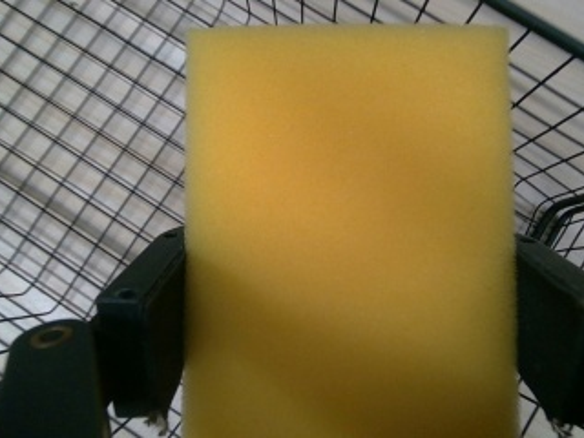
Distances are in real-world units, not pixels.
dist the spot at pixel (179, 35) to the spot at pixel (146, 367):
151 millimeters.
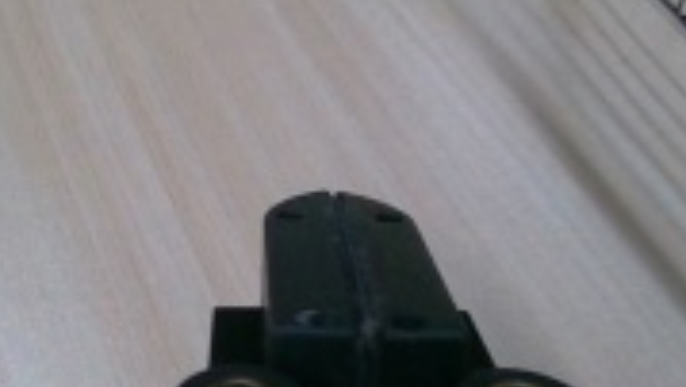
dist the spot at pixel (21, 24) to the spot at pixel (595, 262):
134 millimeters.
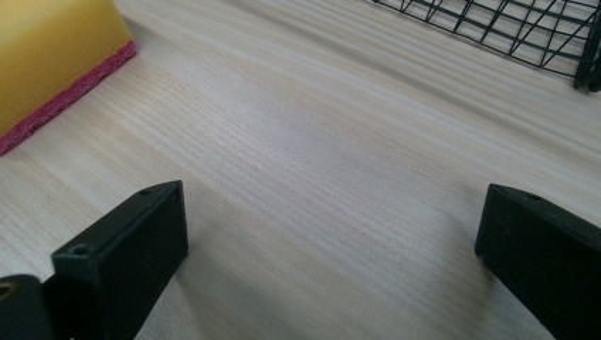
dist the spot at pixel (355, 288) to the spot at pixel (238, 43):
113 millimeters.
